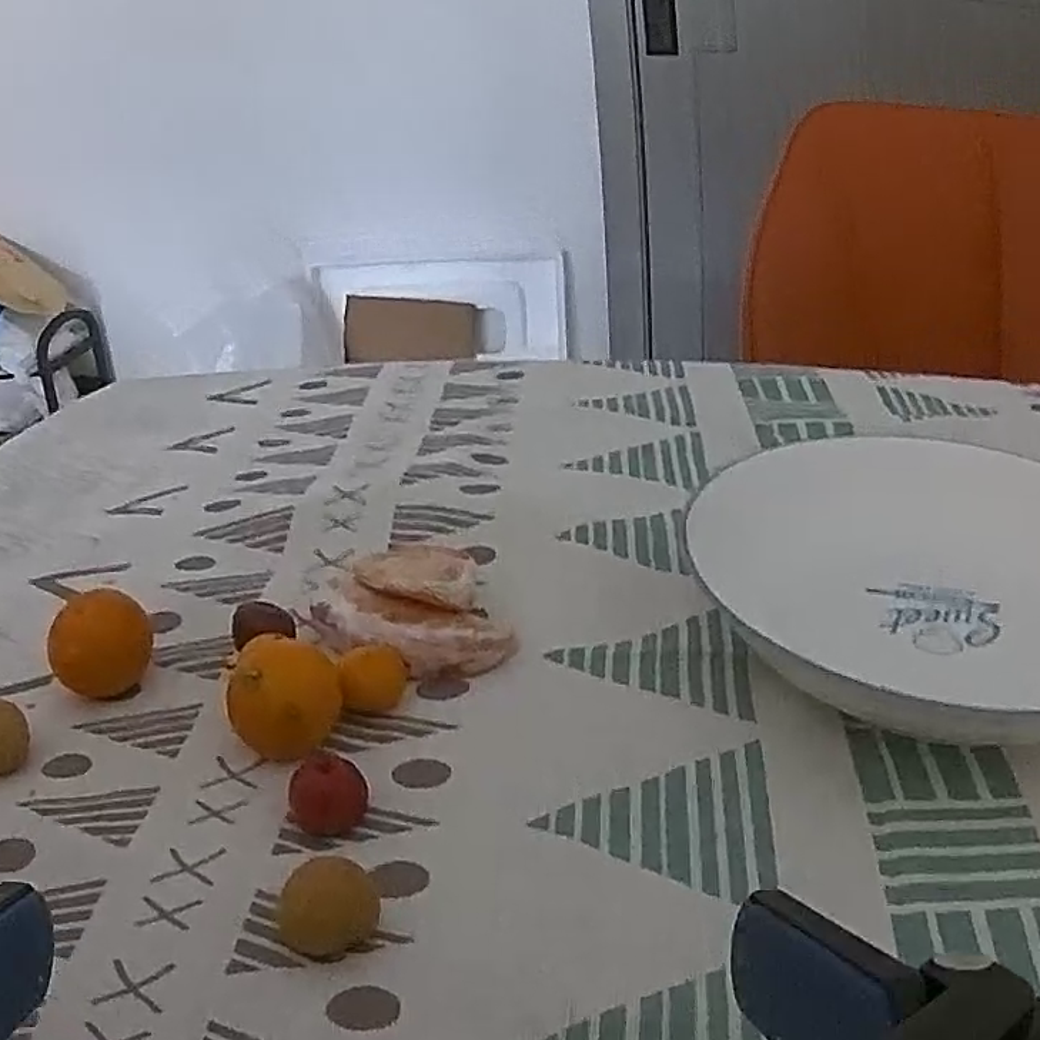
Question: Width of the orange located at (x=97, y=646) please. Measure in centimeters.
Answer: About 3.9cm, judging by the image.

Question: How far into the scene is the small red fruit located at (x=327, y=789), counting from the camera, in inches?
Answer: It's roughly 12.3in from the lens.

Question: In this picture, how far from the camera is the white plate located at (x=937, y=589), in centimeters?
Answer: 38.2cm, roughly.

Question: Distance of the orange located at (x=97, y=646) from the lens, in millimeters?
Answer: About 382mm from the camera.

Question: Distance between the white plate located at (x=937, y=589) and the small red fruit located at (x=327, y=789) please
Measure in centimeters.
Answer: My estimate is 25.3cm.

